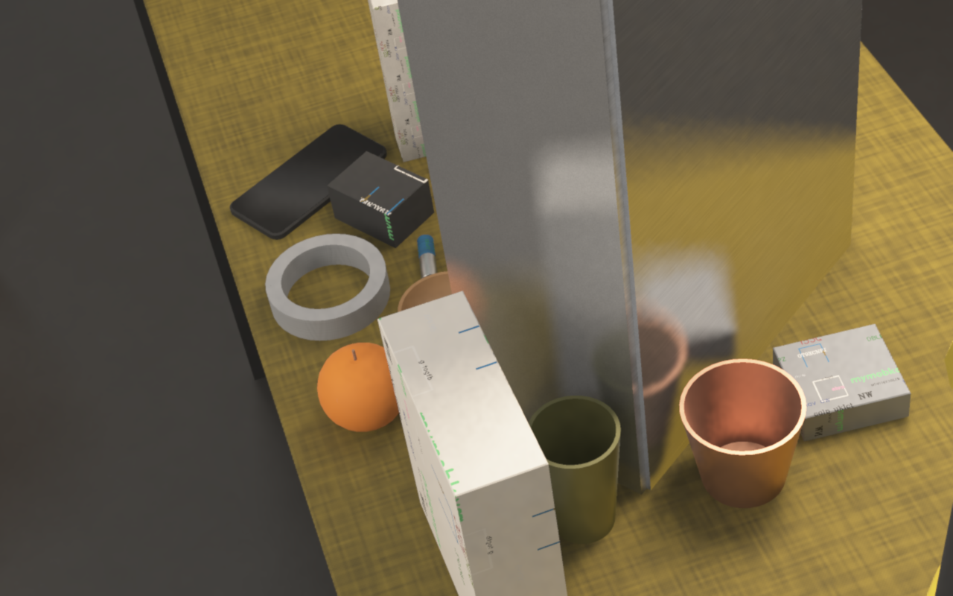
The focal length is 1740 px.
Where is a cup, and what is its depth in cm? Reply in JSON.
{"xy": [584, 484], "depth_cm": 120.7}
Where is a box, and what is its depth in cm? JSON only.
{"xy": [380, 199], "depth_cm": 149.5}
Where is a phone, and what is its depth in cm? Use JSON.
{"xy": [301, 182], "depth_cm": 157.3}
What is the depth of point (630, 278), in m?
1.138
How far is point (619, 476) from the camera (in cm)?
129.7
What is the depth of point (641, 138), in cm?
106.9
